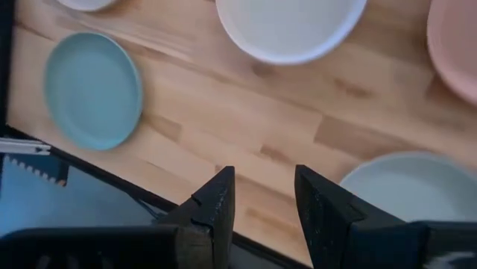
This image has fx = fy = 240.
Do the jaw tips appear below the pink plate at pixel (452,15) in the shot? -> Yes.
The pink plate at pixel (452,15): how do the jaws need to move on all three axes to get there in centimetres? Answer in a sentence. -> That's 23.3 centimetres right, 8.8 centimetres up and 21.2 centimetres forward.
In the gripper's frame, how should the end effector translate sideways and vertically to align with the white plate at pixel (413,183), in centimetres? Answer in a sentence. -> The in-plane displacement from the gripper axis to the white plate at pixel (413,183) amounts to 21.7 centimetres right and 11.5 centimetres down.
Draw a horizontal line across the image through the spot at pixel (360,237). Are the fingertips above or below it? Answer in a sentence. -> The fingertips appear above the spot at pixel (360,237) in the image.
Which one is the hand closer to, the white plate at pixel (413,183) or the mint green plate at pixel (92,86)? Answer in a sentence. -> The white plate is closer.
